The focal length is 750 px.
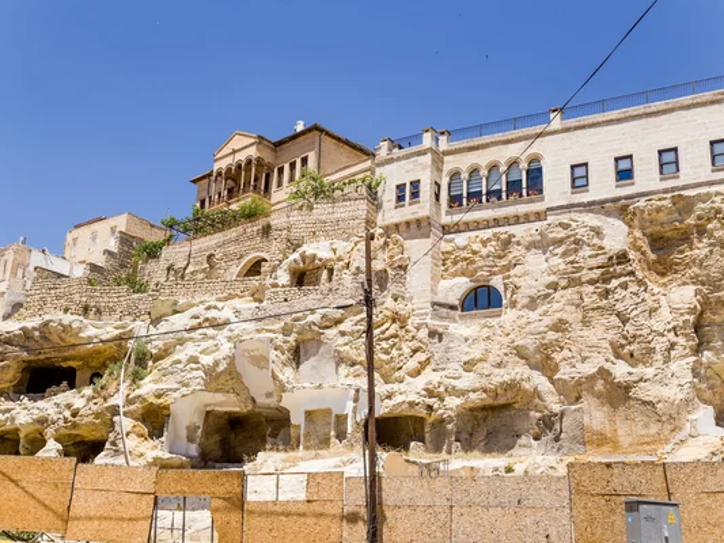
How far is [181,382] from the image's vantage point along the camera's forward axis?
30.7 metres

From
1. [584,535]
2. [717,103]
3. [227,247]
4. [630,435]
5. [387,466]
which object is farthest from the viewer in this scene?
[227,247]

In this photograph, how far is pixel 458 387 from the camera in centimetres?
2869

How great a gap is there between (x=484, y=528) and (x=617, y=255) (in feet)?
60.8

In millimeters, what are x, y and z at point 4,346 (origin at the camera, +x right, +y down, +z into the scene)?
(-17507, 3694, 36577)

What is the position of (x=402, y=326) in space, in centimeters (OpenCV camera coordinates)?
(172, 233, 3176)

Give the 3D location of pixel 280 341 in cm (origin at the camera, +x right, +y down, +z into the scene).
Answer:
(-341, 293, 3140)

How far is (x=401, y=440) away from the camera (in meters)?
30.0

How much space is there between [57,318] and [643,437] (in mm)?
26710

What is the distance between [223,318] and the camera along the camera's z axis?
3355 centimetres

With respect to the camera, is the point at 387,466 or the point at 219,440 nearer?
the point at 387,466

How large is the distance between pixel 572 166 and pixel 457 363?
10709 millimetres

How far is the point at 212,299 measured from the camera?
119ft

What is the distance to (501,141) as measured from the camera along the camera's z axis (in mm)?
36019

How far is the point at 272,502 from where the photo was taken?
1507 cm

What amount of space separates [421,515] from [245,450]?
20698 millimetres

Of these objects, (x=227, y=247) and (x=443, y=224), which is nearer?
(x=443, y=224)

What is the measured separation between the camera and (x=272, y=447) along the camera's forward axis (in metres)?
30.8

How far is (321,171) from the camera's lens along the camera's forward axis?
150ft

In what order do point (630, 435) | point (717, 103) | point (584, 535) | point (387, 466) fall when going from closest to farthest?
point (584, 535) < point (387, 466) < point (630, 435) < point (717, 103)

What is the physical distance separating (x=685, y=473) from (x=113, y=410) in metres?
24.7

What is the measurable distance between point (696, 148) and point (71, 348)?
2962cm

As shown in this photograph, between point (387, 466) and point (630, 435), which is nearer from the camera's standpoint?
point (387, 466)
